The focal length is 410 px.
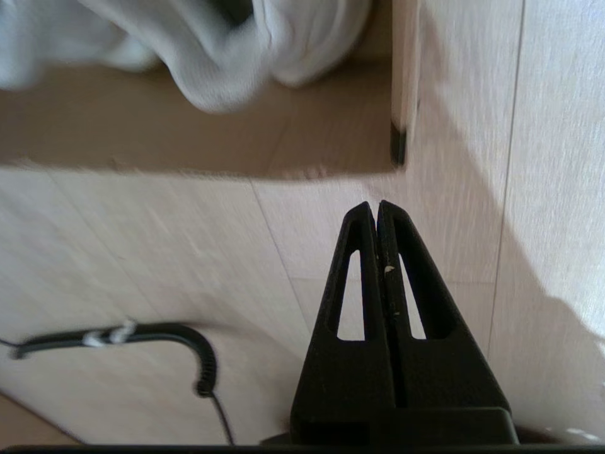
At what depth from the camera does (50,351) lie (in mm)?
734

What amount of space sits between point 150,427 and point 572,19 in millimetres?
995

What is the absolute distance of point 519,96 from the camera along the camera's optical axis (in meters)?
0.237

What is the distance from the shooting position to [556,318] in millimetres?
364

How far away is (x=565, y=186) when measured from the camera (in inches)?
10.56

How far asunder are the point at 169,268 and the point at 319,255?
0.601 feet

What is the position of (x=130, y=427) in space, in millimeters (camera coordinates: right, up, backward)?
(-378, -443, -931)

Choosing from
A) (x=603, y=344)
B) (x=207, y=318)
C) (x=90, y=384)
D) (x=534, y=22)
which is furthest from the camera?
(x=90, y=384)

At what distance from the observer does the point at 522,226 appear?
0.302 m

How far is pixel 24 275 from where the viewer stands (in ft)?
1.854

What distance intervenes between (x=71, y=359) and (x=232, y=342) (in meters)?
0.365

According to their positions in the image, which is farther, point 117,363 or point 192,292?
point 117,363

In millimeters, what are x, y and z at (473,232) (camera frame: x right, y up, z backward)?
(139, -4, -319)

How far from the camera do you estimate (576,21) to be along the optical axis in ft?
0.663

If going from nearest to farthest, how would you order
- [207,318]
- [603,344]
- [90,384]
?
1. [603,344]
2. [207,318]
3. [90,384]

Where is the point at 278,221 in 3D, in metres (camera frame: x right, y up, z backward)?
(-0.021, 0.005, -0.371)

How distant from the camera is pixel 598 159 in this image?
0.816ft

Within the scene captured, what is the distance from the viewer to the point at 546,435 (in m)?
0.525

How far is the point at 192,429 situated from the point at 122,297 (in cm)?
43.6

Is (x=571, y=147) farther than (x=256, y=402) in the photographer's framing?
No

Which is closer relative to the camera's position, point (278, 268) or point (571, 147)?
point (571, 147)

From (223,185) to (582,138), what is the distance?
27.2cm

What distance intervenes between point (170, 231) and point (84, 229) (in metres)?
0.107
